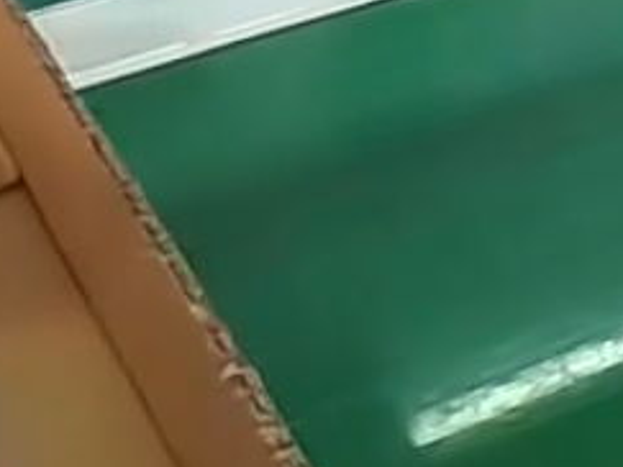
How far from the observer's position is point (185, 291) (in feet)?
1.33

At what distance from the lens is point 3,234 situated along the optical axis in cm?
50.3

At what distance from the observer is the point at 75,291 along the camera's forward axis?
492mm

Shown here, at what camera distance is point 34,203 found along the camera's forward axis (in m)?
0.51

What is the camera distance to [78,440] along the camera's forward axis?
1.517 ft

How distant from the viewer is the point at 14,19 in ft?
1.54

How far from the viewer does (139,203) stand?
0.43 metres
